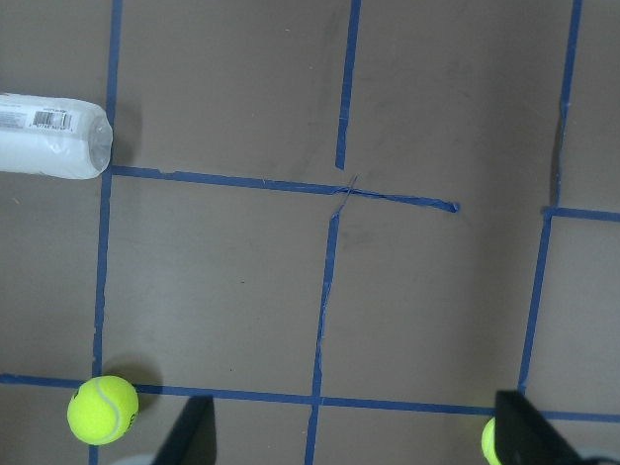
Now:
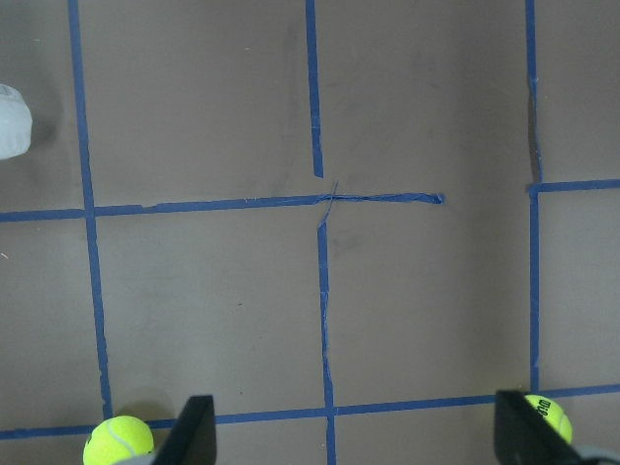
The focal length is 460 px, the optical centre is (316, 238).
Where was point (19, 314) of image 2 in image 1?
[22, 260]
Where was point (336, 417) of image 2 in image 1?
[321, 406]
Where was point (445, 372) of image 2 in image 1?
[434, 378]
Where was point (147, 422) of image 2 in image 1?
[135, 386]
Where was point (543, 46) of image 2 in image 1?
[580, 72]
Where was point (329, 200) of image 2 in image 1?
[346, 193]
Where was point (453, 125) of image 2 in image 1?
[479, 136]
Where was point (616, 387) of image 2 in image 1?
[598, 417]
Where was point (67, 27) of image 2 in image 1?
out of view
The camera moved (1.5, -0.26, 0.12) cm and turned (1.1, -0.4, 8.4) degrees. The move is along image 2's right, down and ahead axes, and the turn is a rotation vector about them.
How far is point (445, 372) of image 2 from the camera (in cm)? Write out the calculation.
In image 1: (434, 378)
Lens distortion: small
Corrected for the turn = (434, 378) rotated by (-1.1, 0.4, -8.4) degrees = (458, 369)
Disparity in x = 458 - 445 = 13 px
Pixels from centre = 458 - 316 = 142 px
Depth = (focal length · move right - pixels from centre · move ahead) / disparity = (460 · 1.5 - 142 · 0.12) / 13 = (690 - 17.04) / 13 = 672.96 / 13 = 51.8 cm
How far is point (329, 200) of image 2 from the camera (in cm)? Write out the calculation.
In image 1: (346, 193)
Lens distortion: small
Corrected for the turn = (346, 193) rotated by (-1.1, 0.4, -8.4) degrees = (343, 198)
Disparity in x = 343 - 329 = 14 px
Pixels from centre = 343 - 316 = 27 px
Depth = (focal length · move right - pixels from centre · move ahead) / disparity = (460 · 1.5 - 27 · 0.12) / 14 = (690 - 3.24) / 14 = 686.76 / 14 = 49.1 cm
